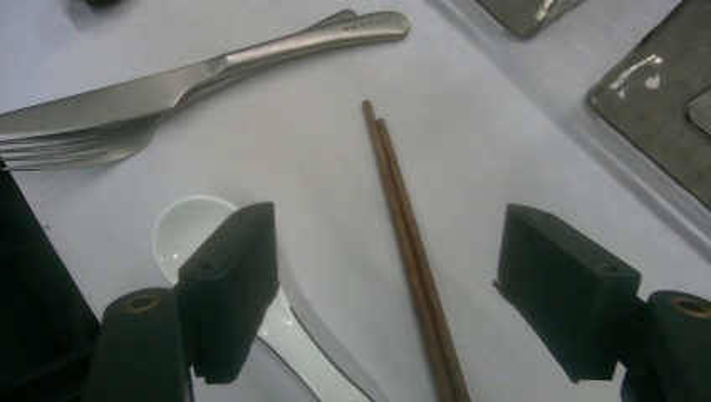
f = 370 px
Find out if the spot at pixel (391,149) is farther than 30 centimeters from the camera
No

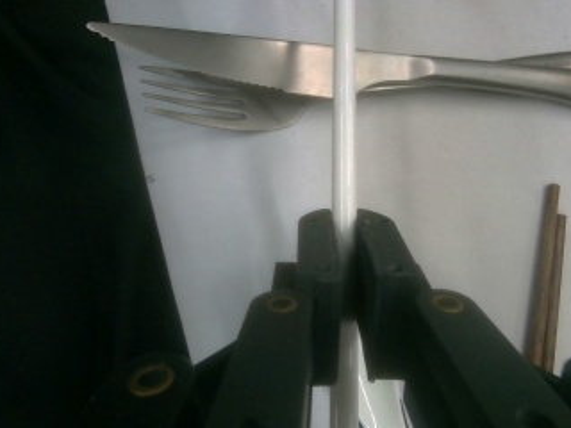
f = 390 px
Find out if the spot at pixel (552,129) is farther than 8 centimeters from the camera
Yes

